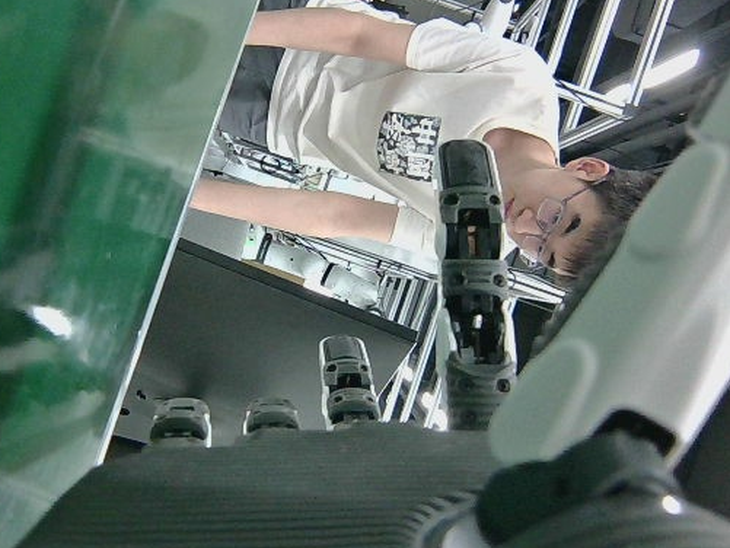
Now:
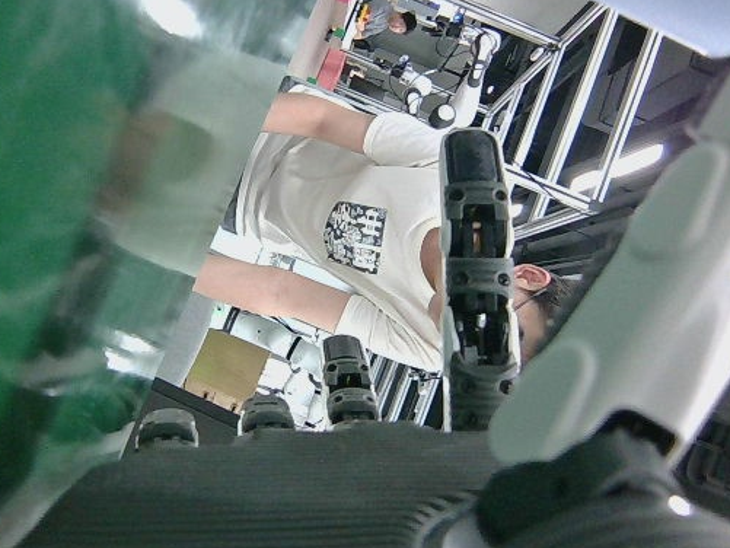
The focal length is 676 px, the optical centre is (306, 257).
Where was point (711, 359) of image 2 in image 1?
on the gripper
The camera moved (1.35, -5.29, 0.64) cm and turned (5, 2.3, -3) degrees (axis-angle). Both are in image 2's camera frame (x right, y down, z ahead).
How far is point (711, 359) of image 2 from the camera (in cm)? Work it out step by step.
Same point in image 1: it moves with the camera, so can't triangulate
Estimated depth ≈ 7.5 cm
